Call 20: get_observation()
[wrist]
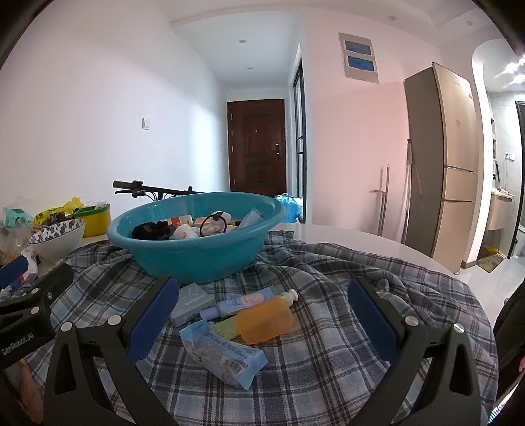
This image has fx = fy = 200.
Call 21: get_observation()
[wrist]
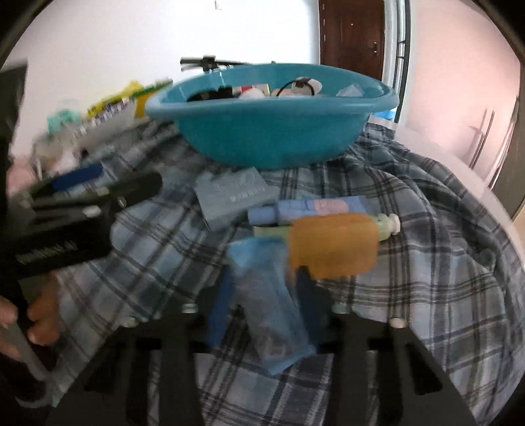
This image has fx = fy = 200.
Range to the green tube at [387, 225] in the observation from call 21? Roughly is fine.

The scene depth at the green tube at [387, 225] in the observation from call 21 is 5 in.

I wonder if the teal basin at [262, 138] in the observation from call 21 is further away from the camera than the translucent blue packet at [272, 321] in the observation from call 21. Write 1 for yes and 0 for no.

1

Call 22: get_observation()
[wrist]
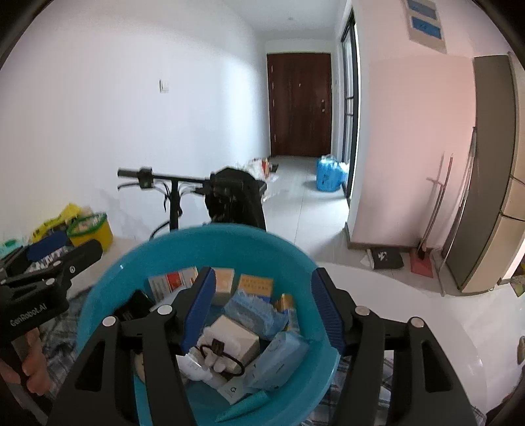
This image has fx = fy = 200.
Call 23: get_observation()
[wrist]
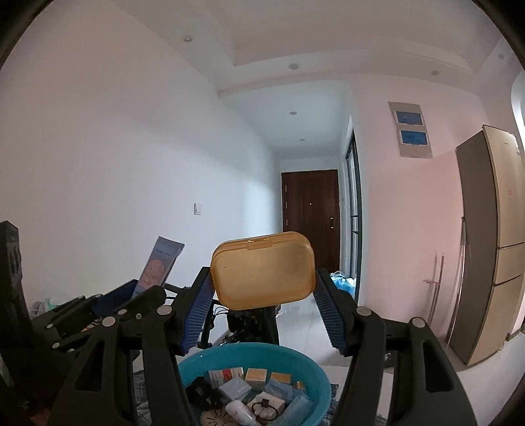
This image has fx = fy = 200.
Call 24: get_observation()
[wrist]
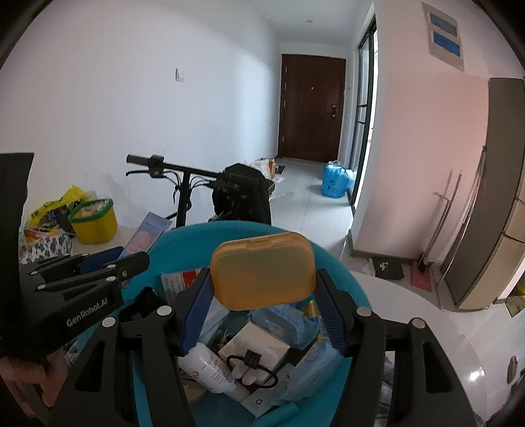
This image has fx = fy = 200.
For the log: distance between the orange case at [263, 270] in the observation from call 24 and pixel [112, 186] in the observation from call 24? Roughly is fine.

Pixel [112, 186] in the observation from call 24 lies at a distance from the orange case at [263, 270] in the observation from call 24 of about 38 in.

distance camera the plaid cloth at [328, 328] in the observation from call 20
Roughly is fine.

The plaid cloth at [328, 328] in the observation from call 20 lies at roughly 7 in from the camera.

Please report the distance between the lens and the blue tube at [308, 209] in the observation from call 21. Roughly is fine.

The depth of the blue tube at [308, 209] in the observation from call 21 is 6 in.

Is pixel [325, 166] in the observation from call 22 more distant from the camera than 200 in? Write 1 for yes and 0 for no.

0

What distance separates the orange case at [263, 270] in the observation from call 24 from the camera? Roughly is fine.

The camera is separated from the orange case at [263, 270] in the observation from call 24 by 4 in.

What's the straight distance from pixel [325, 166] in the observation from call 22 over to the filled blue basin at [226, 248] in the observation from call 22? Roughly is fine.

The distance of pixel [325, 166] in the observation from call 22 from the filled blue basin at [226, 248] in the observation from call 22 is about 90 in.

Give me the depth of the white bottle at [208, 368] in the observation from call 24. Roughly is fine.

The white bottle at [208, 368] in the observation from call 24 lies at roughly 6 in from the camera.

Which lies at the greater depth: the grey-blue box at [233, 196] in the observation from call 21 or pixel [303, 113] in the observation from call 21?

As for the grey-blue box at [233, 196] in the observation from call 21 and pixel [303, 113] in the observation from call 21, the farther away is the grey-blue box at [233, 196] in the observation from call 21.

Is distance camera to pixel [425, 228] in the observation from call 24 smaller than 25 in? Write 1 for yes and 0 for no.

0

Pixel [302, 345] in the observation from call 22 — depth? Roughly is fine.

The distance between the lens and pixel [302, 345] in the observation from call 22 is 7 in.

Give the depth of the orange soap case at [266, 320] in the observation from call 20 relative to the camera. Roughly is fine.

Seen from the camera, the orange soap case at [266, 320] in the observation from call 20 lies at a depth of 8 in.

